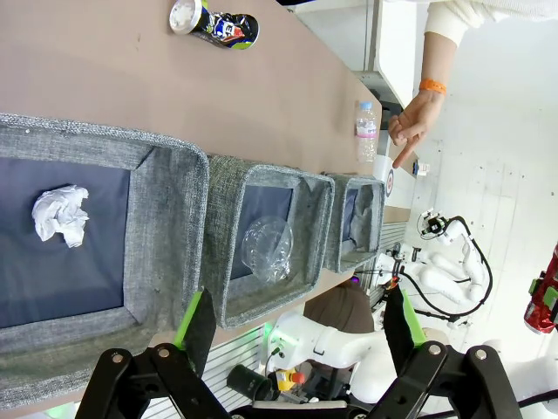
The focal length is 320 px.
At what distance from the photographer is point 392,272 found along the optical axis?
6.102 feet

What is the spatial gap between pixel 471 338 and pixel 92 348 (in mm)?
3657

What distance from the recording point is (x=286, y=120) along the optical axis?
1.809 feet

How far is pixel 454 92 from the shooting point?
9.388ft

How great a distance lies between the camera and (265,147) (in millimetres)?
516

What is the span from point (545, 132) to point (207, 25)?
3496 mm

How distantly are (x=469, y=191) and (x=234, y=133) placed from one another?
3.261m

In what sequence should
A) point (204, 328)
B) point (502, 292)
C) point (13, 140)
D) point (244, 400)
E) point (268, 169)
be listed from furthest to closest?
point (502, 292)
point (244, 400)
point (268, 169)
point (13, 140)
point (204, 328)

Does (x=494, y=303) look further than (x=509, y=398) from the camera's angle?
Yes

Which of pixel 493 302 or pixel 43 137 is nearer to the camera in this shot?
pixel 43 137

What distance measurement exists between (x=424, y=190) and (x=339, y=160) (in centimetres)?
291.4

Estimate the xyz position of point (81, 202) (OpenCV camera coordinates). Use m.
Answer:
(-0.190, -0.012, 0.257)

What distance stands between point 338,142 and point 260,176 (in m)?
0.329

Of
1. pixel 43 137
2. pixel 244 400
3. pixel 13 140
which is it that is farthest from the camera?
pixel 244 400

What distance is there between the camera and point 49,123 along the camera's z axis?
0.164 metres

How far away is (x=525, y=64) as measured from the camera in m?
1.783

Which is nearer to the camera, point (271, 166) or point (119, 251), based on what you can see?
point (119, 251)

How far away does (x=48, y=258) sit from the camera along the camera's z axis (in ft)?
0.809

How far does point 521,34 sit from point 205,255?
2455 millimetres

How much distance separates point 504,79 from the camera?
2181mm

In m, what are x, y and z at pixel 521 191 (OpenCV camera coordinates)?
(2.437, -0.232, 2.583)

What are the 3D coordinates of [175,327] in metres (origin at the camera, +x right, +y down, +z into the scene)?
(-0.123, 0.129, 0.331)

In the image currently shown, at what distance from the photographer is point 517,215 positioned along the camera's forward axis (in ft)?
8.604
